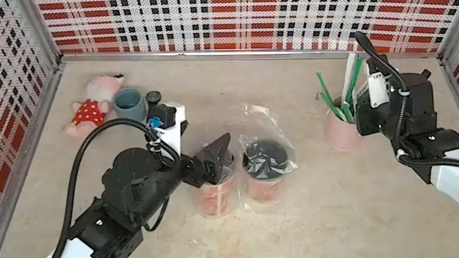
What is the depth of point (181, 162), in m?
0.659
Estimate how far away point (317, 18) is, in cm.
120.9
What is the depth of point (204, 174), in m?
0.682
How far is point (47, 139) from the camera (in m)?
1.072
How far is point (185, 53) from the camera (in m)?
1.283
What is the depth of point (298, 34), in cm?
125.7
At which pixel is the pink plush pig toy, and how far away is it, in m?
(88, 115), 1.020 m
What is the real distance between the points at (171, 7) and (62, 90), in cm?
38.5
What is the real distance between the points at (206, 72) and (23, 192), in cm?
59.1
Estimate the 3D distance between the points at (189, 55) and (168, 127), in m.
0.675
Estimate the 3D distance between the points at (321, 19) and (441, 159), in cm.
70.5
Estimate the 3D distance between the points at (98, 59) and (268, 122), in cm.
71.2
